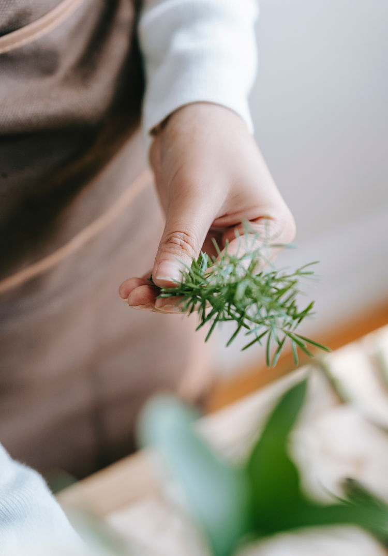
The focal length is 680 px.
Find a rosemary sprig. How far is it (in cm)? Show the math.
Pixel: (247, 297)
Edge pixels: (150, 278), (329, 350)
Apparent size = √((329 - 150)² + (350 - 278)²) = 193 px
Real size ≈ 10.5 cm
Distance = focal length × real size / apparent size = 680 × 10.5 / 193 = 37.0 cm
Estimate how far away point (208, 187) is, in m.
0.44
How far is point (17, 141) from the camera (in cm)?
55.0
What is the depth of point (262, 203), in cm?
45.8
